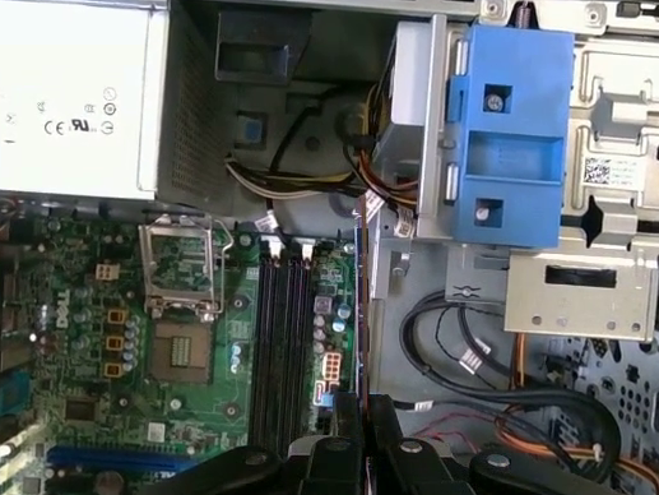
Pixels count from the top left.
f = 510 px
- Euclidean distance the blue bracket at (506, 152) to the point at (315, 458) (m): 0.141
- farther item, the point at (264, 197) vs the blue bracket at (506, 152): point at (264, 197)
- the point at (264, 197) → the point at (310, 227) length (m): 0.038
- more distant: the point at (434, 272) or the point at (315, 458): point at (434, 272)
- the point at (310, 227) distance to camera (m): 0.353
